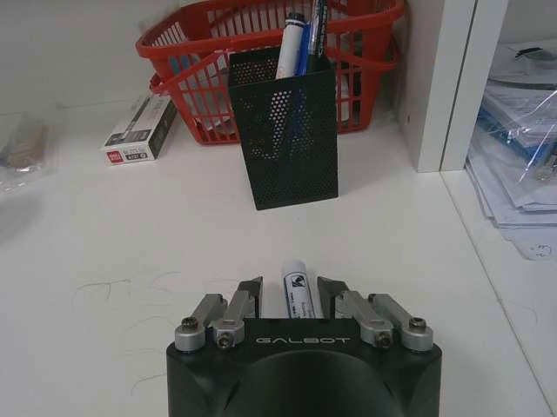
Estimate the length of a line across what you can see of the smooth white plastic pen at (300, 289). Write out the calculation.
True span ≈ 1.6 cm
Edge pixels: (285, 292), (310, 288)
Span in the image = sqrt((310 - 285)^2 + (292 - 288)^2) = 25 px
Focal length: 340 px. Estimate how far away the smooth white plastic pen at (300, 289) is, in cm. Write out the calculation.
Depth = focal length * true span / span in the image = 340 * 1.6 / 25 = 21.8 cm
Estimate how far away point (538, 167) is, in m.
0.25
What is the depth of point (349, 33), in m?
0.28
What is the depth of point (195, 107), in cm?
34.6
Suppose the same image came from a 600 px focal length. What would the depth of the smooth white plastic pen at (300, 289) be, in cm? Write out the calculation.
Depth = focal length * true span / span in the image = 600 * 1.6 / 25 = 38.4 cm
